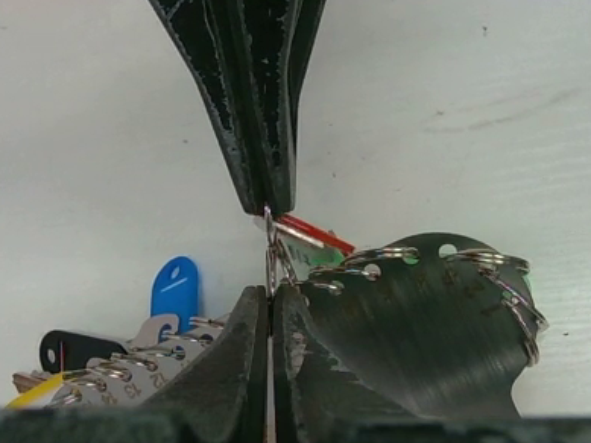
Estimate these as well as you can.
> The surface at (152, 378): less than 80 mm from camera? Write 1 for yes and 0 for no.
0
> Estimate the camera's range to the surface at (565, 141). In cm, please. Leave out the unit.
20.1
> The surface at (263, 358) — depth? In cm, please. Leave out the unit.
9.9
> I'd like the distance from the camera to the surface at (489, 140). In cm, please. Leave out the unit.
21.0
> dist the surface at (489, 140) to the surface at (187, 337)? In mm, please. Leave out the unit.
125
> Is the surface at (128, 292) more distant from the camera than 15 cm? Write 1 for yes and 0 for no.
1
